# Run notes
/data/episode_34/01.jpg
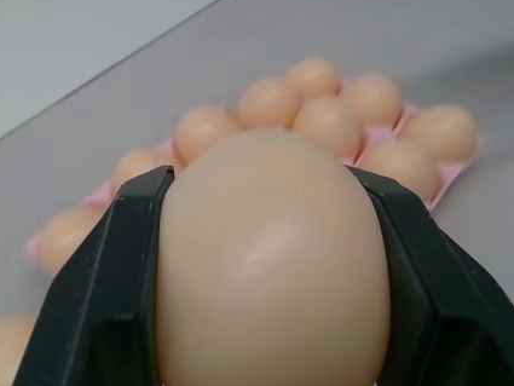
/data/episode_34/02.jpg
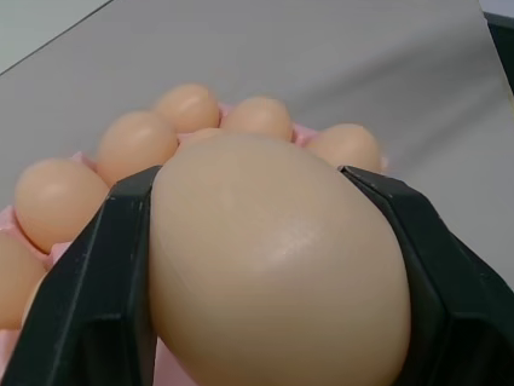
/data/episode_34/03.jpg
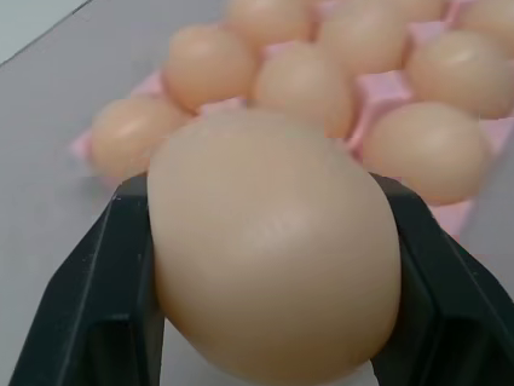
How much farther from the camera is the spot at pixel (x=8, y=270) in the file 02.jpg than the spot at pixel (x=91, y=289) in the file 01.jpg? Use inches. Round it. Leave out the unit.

4

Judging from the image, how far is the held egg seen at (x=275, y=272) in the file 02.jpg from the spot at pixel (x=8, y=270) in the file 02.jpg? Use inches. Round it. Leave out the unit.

5

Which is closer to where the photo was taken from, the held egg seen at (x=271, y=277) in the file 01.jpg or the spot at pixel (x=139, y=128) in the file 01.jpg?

held egg seen at (x=271, y=277) in the file 01.jpg

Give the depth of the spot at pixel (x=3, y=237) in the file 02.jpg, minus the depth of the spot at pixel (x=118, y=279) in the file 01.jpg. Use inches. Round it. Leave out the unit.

4

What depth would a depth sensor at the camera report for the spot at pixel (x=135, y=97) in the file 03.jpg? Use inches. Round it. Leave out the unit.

7

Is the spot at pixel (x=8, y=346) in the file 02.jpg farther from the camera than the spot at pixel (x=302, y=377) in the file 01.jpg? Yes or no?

yes

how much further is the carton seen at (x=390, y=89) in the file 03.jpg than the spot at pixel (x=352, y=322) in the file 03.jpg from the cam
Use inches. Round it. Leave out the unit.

5

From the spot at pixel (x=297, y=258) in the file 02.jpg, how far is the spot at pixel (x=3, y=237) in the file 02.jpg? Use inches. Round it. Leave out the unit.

6

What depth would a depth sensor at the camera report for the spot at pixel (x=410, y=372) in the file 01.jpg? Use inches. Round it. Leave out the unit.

3

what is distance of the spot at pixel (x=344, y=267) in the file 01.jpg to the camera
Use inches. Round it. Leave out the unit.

3

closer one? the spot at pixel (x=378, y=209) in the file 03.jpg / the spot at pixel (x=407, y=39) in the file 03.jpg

spot at pixel (x=378, y=209) in the file 03.jpg

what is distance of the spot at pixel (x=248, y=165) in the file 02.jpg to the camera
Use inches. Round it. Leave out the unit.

3

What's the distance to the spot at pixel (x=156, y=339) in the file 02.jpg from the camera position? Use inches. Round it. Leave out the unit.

3

